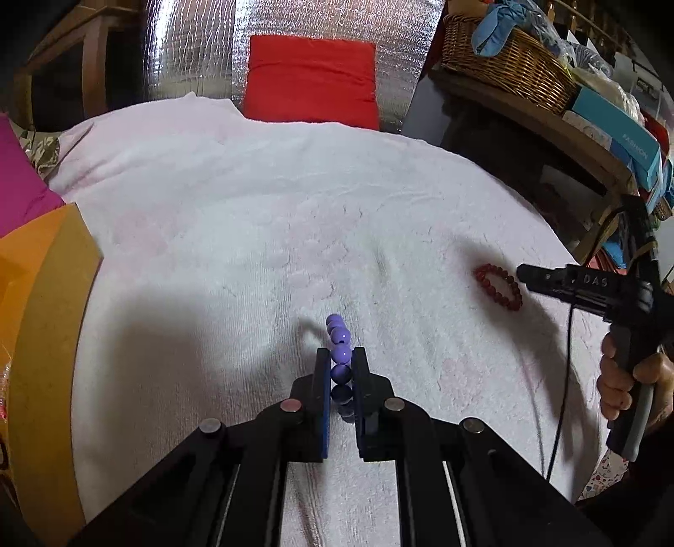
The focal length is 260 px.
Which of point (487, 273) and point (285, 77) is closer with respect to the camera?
point (487, 273)

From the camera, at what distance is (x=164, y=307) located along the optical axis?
15.6cm

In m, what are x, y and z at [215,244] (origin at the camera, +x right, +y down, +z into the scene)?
(-0.104, -0.038, 0.201)

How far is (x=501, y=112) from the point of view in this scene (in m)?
0.493

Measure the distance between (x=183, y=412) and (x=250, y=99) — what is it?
721 mm

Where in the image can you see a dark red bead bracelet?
(499, 286)

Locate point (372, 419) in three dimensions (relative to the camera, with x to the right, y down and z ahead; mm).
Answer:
(11, 38, 69)

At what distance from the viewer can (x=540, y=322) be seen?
21.5 centimetres

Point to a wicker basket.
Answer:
(506,63)

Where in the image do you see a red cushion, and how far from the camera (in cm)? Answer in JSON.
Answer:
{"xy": [312, 80], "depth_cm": 54.8}

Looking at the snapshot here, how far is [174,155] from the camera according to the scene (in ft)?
1.064

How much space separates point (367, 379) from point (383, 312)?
0.103 m

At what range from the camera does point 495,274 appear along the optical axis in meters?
0.245

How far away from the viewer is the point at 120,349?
0.127 metres

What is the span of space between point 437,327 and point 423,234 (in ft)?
0.376

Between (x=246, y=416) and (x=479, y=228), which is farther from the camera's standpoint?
(x=479, y=228)

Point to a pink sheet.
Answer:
(17, 181)

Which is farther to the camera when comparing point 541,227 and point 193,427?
point 541,227

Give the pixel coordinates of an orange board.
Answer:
(46,295)

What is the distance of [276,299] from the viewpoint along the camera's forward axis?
0.179 metres

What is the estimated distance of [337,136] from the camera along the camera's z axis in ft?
1.449

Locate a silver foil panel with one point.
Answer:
(202, 51)

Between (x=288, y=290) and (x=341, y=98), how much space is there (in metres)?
0.670
